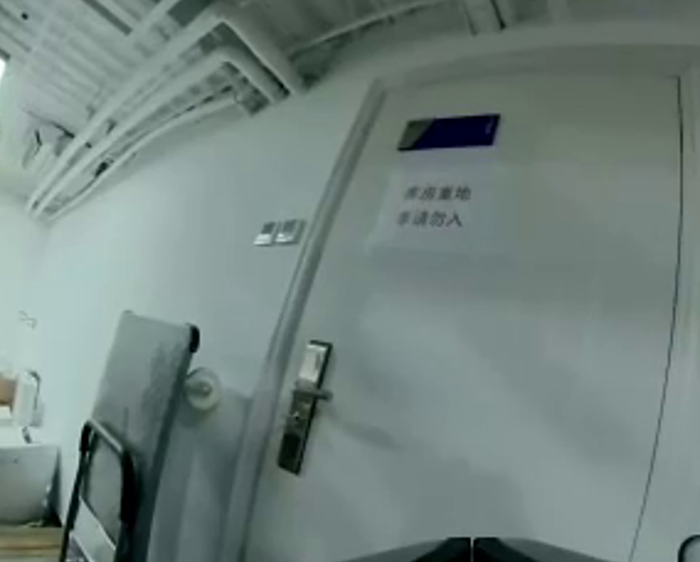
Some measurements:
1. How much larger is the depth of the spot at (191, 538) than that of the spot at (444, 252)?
194 mm
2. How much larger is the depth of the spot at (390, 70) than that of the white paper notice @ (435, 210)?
429 mm
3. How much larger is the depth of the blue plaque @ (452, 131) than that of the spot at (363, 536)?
316 mm
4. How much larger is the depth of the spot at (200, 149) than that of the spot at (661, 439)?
1678 mm
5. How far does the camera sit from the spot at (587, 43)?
890 mm
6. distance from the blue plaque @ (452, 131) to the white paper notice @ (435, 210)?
265 mm
